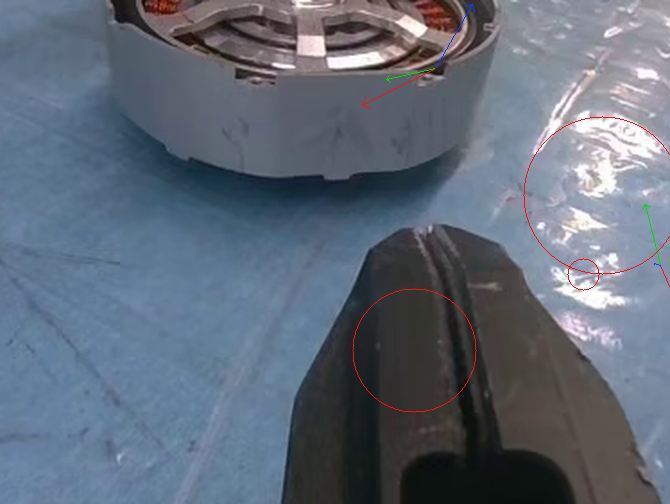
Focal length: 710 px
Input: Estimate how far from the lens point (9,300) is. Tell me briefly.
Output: About 12.8 cm.
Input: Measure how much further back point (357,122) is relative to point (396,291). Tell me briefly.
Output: About 6.6 cm.
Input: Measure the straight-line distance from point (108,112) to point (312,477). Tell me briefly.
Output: Around 14.0 cm, point to point.
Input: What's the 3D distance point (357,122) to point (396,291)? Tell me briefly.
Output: I get 7.3 cm.
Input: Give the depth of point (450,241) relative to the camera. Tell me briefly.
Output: 8.8 cm from the camera.
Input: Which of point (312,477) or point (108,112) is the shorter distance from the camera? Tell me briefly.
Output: Point (312,477) is in front.
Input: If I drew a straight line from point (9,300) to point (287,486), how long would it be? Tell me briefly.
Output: About 8.5 cm.
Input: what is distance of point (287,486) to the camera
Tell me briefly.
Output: The camera is 6.4 cm from point (287,486).
